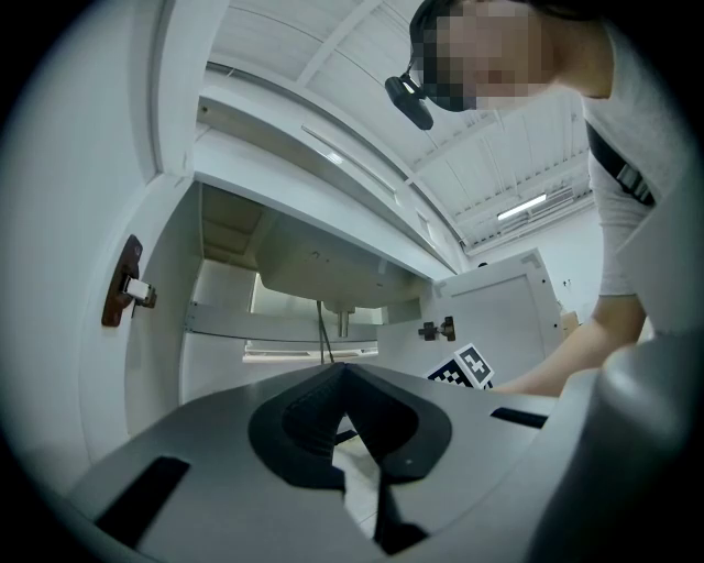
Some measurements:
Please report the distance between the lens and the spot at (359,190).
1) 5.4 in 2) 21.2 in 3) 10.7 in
3
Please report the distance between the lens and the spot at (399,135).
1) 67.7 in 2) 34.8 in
1
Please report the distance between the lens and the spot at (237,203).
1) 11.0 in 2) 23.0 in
1
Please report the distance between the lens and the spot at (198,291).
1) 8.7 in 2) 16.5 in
2
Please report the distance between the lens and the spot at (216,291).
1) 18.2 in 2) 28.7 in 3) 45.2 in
1
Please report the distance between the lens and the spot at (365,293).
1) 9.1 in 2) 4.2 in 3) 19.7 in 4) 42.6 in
3
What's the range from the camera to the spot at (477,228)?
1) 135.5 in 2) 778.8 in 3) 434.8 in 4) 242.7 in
1
